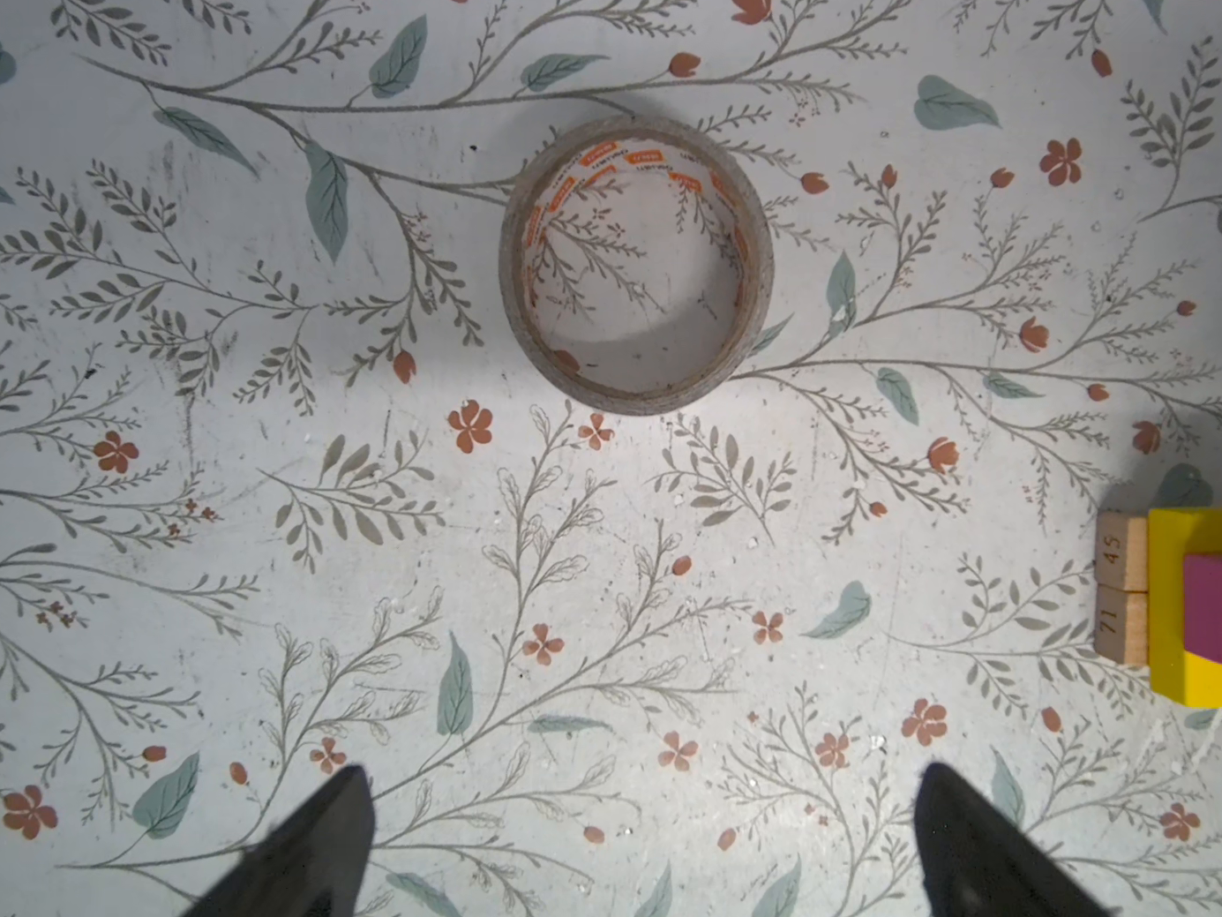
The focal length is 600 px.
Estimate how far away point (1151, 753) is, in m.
0.225
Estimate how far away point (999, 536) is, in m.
0.223
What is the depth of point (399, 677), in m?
0.219
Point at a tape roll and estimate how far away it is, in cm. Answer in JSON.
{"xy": [635, 264], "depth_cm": 21.8}
